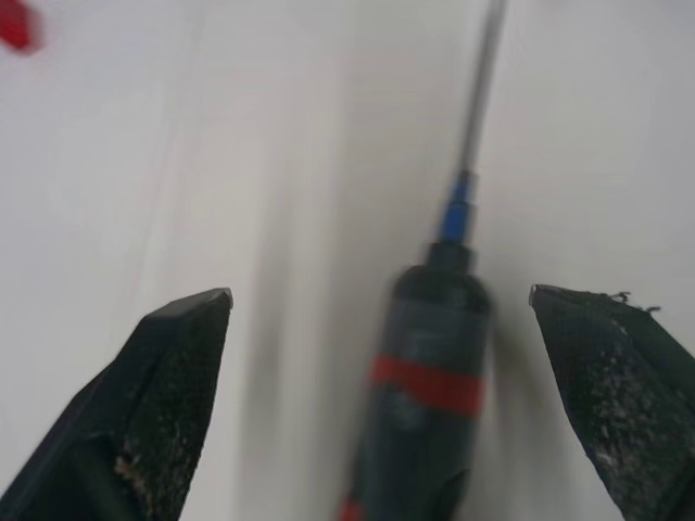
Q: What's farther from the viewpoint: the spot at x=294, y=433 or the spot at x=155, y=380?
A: spot at x=294, y=433
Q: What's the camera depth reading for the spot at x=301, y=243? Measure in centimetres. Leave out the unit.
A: 19.5
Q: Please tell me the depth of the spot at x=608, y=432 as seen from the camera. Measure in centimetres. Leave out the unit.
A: 7.1
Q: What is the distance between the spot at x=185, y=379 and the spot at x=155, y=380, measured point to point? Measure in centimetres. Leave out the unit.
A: 0.9
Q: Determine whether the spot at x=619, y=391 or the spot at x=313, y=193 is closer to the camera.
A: spot at x=619, y=391
